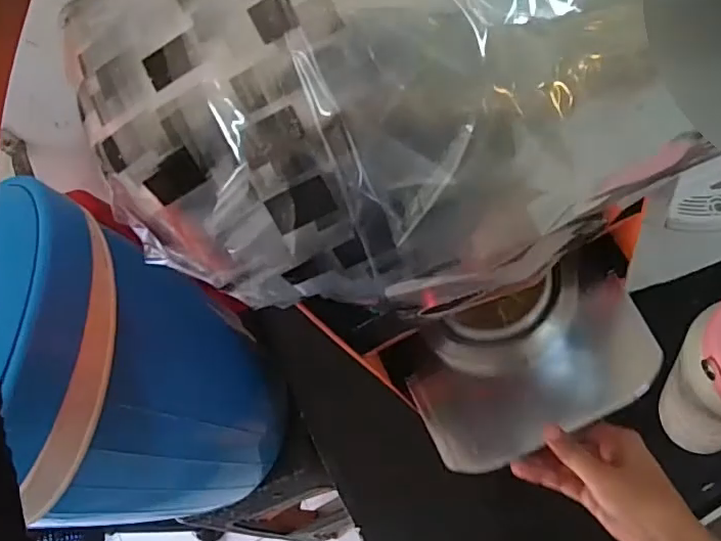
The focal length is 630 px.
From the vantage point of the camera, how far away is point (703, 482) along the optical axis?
510 millimetres

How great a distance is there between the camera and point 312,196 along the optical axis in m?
0.15

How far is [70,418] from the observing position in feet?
1.56

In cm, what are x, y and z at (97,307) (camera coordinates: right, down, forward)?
(-22.7, 2.3, 50.7)

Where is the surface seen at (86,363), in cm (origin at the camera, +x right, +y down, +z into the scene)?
(-23.2, 6.8, 48.9)

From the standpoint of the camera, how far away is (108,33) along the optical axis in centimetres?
14.5

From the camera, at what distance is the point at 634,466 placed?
0.36 m

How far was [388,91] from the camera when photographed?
5.35 inches

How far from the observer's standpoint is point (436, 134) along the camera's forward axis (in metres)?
0.14

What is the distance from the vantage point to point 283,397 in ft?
2.79

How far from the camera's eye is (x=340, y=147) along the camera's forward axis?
14.2 cm
